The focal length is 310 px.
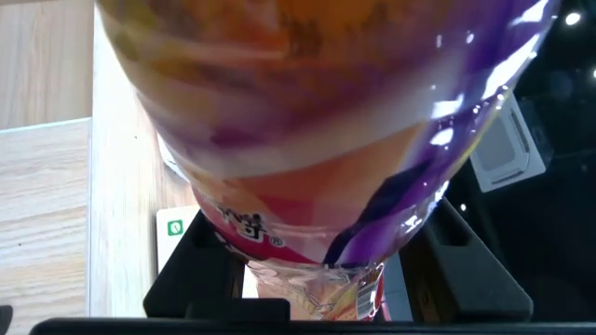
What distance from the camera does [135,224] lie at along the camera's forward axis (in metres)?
0.34

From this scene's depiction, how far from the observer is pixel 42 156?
28.3 centimetres

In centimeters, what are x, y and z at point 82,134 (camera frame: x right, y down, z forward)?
(-20.1, -3.1, 28.8)

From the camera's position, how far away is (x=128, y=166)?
34.1 cm

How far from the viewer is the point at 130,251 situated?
1.035 ft

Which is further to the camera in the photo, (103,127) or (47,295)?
(103,127)

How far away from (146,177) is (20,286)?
16.4 centimetres

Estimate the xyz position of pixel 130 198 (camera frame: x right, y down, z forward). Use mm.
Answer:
(-181, 35, 335)

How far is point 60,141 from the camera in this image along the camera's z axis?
0.29 meters

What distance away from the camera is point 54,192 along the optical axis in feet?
0.89

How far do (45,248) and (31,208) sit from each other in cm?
4.0

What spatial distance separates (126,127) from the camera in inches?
13.83

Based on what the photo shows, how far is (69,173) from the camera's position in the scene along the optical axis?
0.28 meters

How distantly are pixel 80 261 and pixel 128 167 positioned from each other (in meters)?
0.12

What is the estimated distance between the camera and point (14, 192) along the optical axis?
27.3 cm

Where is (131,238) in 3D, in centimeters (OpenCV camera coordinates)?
(-17.2, 7.5, 32.0)

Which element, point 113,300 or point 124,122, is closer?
point 113,300

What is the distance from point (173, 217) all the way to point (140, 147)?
0.10 meters

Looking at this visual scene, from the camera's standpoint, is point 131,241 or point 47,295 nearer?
point 47,295

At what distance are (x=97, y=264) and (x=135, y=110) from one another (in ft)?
0.66

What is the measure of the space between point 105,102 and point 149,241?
0.16m
